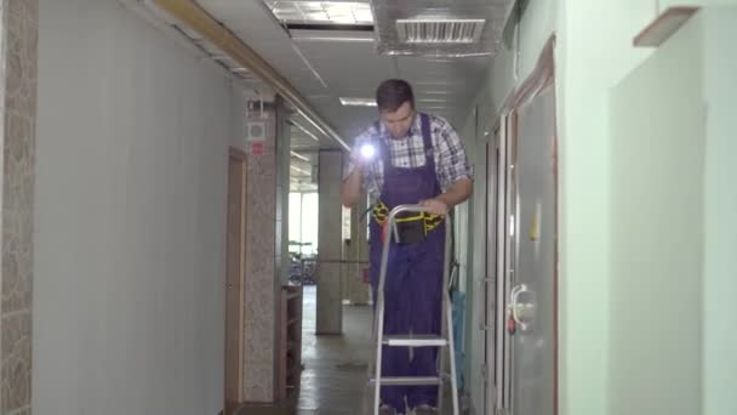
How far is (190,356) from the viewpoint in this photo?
5.15 metres

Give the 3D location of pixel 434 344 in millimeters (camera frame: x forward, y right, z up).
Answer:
(2834, 250, -517)

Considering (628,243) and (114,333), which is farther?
(114,333)

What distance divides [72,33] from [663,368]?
2.62m

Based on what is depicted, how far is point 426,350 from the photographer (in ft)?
10.3

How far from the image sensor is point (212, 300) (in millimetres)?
5652

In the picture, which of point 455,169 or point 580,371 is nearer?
point 580,371

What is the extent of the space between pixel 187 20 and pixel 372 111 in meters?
4.31

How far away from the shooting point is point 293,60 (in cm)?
542

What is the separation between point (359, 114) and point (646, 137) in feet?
21.2

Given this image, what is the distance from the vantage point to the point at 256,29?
4551 millimetres

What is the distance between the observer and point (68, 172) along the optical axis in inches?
124

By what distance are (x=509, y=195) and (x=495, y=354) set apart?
1.10 m

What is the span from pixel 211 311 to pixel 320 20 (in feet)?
7.95

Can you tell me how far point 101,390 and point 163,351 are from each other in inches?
37.7

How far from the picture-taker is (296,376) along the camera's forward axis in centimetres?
747

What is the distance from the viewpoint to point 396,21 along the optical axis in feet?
11.6

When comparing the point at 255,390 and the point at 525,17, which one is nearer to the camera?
the point at 525,17

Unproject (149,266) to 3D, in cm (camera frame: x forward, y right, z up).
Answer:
(419, -123, -33)

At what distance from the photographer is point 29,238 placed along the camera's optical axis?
8.80 ft

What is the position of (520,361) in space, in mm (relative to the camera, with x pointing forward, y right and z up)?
(3215, 654, -659)

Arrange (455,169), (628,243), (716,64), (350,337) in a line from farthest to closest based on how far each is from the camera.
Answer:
(350,337) > (455,169) > (628,243) > (716,64)

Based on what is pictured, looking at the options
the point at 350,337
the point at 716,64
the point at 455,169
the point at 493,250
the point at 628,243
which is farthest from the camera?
the point at 350,337
